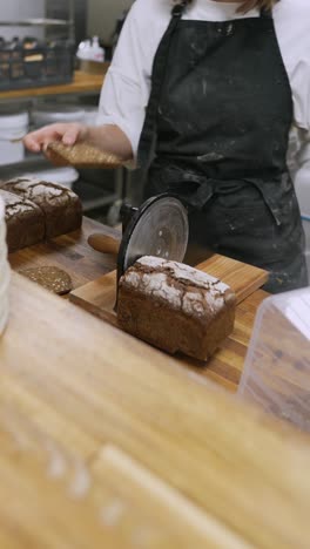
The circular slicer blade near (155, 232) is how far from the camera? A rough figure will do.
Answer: 4 feet.
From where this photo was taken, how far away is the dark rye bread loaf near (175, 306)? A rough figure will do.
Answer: 4 feet.
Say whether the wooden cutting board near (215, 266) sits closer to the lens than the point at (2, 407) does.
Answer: No.
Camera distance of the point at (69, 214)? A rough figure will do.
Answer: 5 feet.
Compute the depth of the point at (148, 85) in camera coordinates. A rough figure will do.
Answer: 5 feet.
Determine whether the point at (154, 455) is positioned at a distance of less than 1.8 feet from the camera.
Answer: No.
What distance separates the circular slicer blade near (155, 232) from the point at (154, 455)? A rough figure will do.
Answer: 2 feet.
